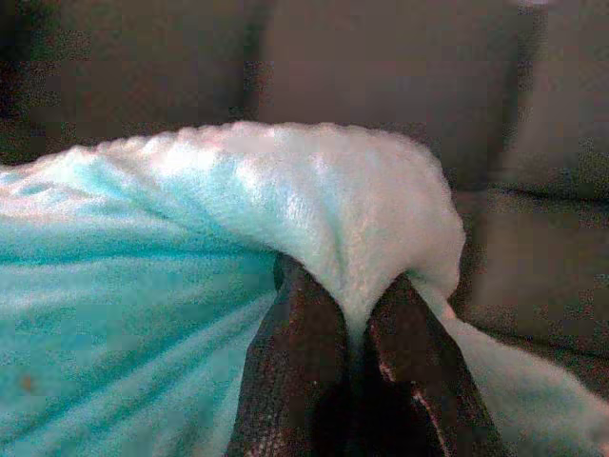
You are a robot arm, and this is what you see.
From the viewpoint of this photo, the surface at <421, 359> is 63 mm away.
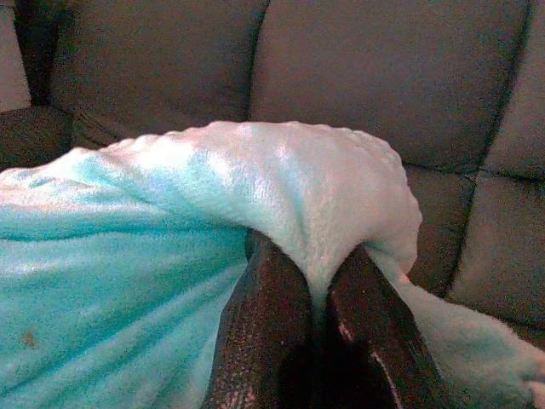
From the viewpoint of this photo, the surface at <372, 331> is 61 mm away.
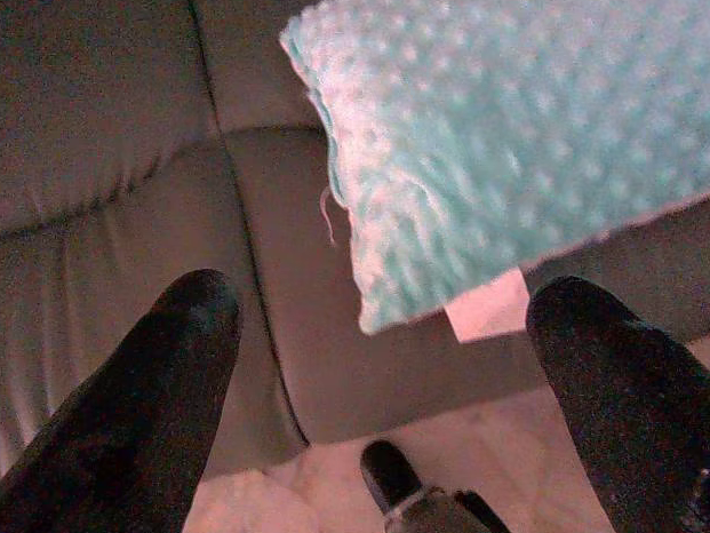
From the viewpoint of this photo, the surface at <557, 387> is 92 mm away.
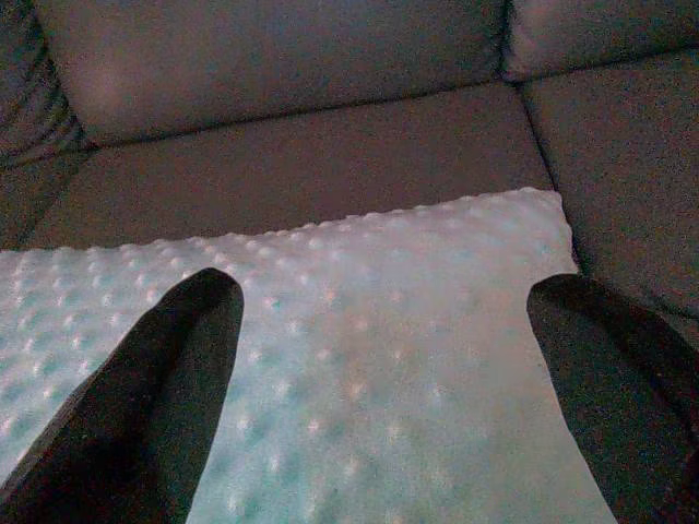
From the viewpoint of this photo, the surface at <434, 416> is 130 mm away.
